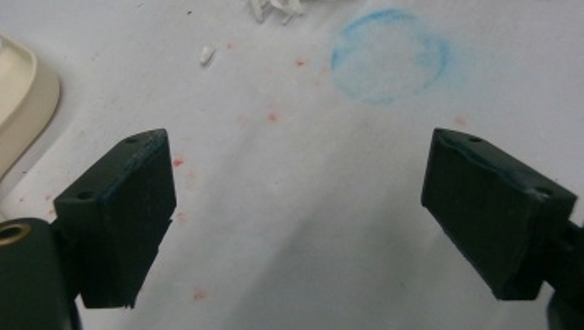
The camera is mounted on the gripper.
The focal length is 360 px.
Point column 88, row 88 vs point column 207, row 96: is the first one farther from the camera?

yes

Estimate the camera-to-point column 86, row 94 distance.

roughly 7.5 inches

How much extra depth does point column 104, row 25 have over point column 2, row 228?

roughly 5.9 inches

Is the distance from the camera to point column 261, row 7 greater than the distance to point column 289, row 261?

yes

